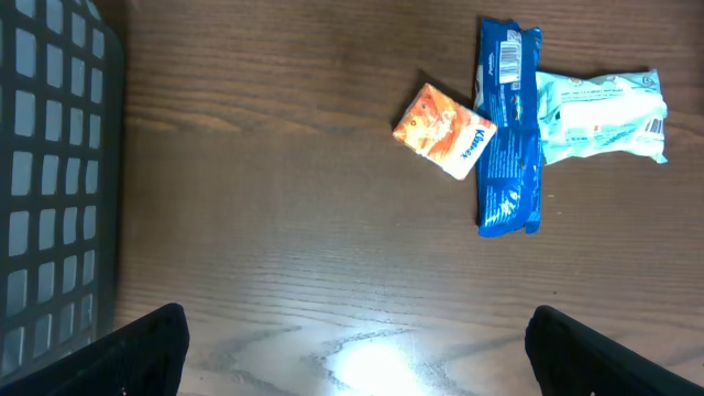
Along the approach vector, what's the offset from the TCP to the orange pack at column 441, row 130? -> approximately 0.223 metres
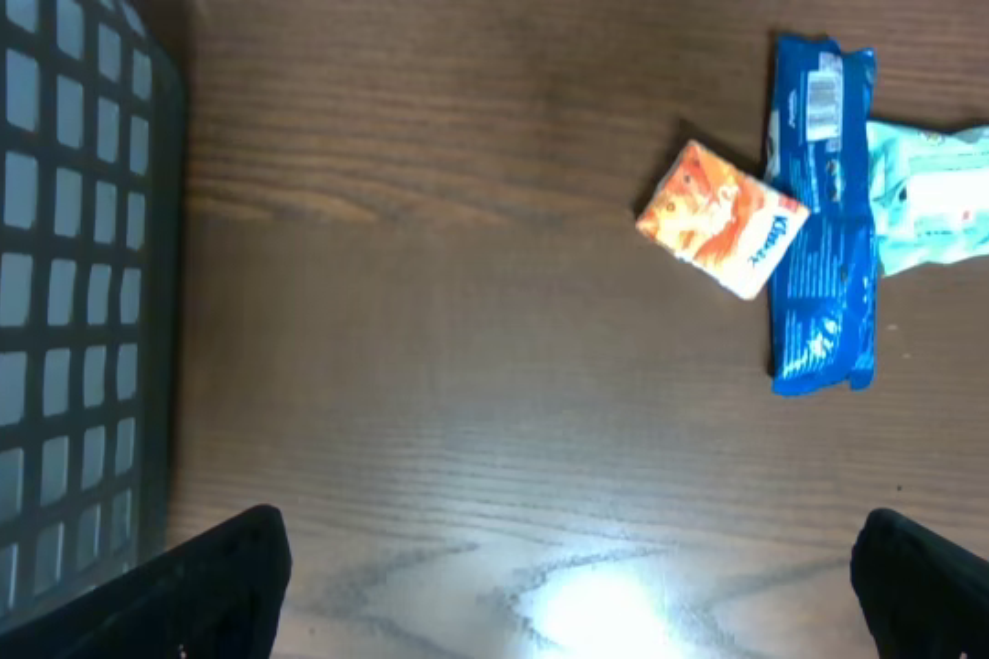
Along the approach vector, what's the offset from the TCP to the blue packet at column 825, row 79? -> approximately 0.253 metres
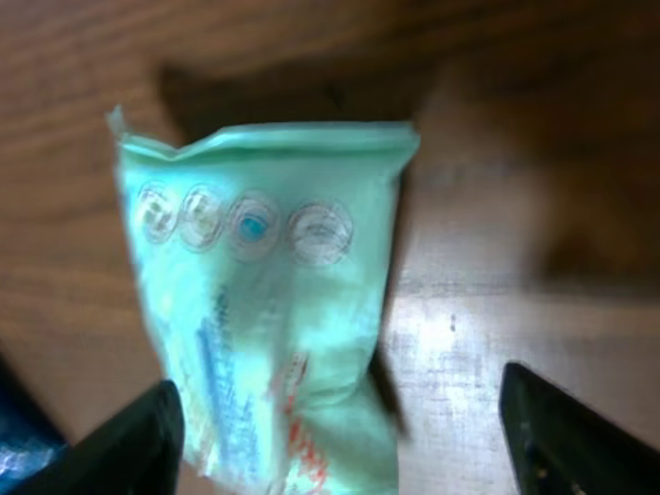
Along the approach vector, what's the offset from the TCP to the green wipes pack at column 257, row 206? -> approximately 0.027 metres
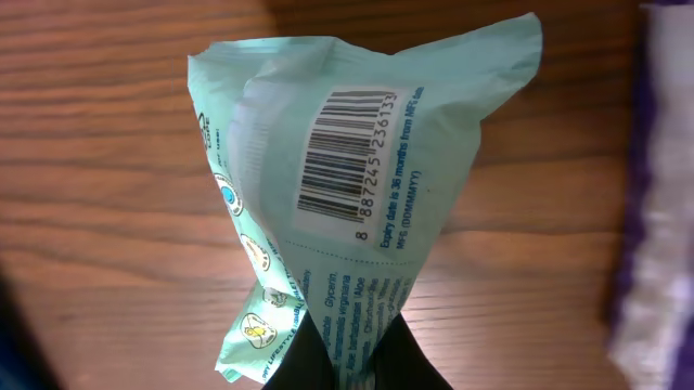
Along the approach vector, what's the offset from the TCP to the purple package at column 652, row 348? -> approximately 0.037 metres
